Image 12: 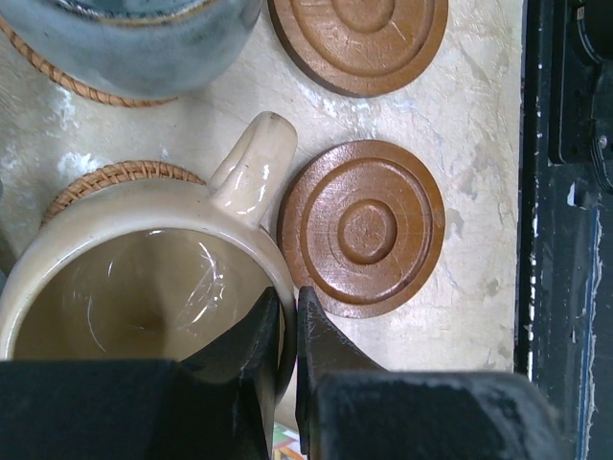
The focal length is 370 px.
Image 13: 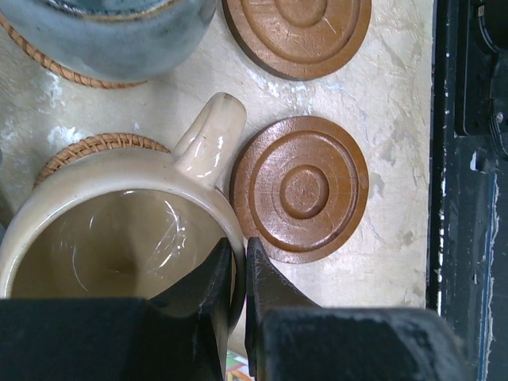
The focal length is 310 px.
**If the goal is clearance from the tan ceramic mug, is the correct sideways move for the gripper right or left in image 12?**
right

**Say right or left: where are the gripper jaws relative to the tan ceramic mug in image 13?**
right

